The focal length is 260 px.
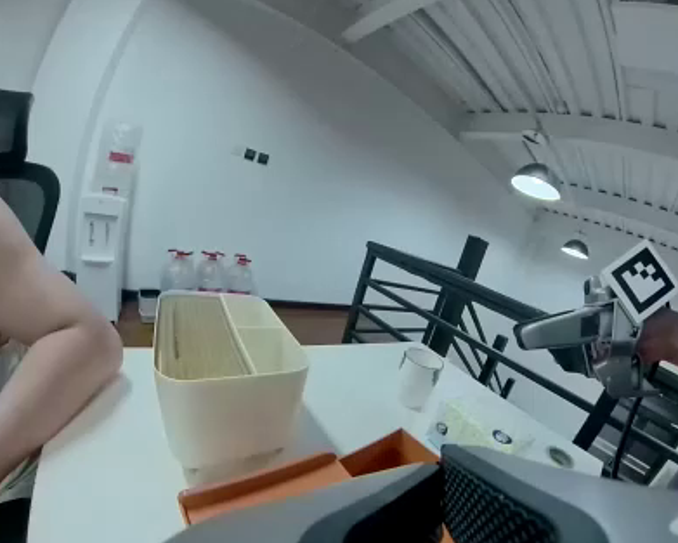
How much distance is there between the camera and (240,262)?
2.36 metres

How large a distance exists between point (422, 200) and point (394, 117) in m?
1.02

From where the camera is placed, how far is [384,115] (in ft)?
8.85

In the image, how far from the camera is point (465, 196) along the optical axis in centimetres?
348.9

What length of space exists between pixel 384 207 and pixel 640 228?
402.3 centimetres

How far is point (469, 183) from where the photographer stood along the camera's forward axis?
11.324 feet

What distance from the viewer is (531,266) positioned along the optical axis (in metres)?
4.05

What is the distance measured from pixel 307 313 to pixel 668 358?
9.252ft

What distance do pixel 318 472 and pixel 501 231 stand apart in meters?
4.91

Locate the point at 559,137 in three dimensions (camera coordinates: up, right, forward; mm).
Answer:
(1438, 1954, 1881)

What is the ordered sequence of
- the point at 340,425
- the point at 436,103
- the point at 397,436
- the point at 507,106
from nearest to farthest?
the point at 397,436 < the point at 340,425 < the point at 507,106 < the point at 436,103

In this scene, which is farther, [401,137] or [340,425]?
[401,137]

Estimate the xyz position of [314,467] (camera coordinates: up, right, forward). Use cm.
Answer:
(-16.8, -3.2, 19.8)

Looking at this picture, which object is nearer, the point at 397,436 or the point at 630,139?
the point at 397,436

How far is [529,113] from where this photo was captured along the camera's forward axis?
2.25 metres

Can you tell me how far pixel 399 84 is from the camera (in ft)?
8.57

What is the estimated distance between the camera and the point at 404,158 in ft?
9.62

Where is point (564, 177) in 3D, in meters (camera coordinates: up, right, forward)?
(1.512, 2.965, 2.765)

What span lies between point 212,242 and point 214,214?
226mm

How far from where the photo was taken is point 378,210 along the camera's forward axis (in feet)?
9.71

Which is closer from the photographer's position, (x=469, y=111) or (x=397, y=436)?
(x=397, y=436)

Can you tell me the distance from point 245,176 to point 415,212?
6.282ft

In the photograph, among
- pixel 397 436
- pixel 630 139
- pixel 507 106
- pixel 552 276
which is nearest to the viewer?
pixel 397 436
